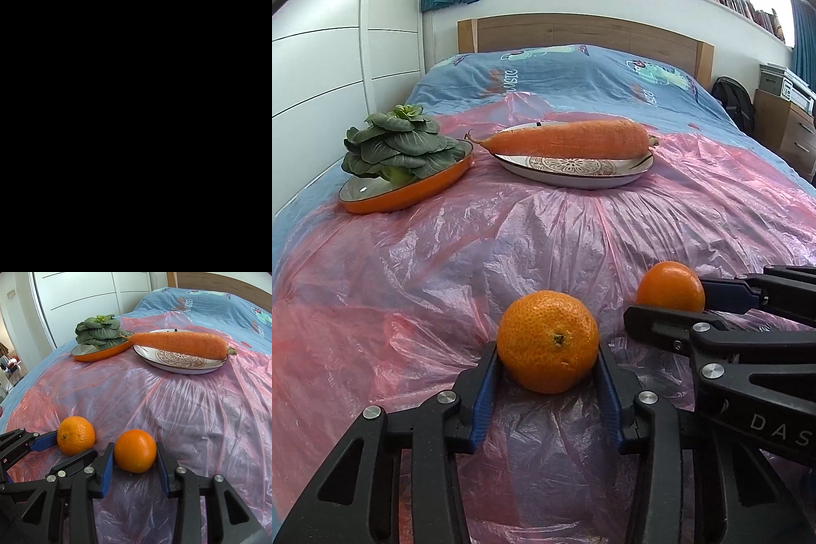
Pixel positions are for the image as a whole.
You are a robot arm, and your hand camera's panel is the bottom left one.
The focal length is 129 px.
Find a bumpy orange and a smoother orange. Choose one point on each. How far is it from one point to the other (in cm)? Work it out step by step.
Bumpy orange: pixel (75, 433), depth ≈ 11.4 cm
Smoother orange: pixel (135, 453), depth ≈ 9.2 cm
Gap across the image ≈ 5.9 cm
Depth gap = 11.4 - 9.2 = 2.2 cm
Straight-line distance = sqrt(gap across the image^2 + depth gap^2) = sqrt(5.9^2 + 2.2^2) = 6.3 cm
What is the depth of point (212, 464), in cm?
8.8
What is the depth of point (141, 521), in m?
0.073
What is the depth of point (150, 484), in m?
0.094
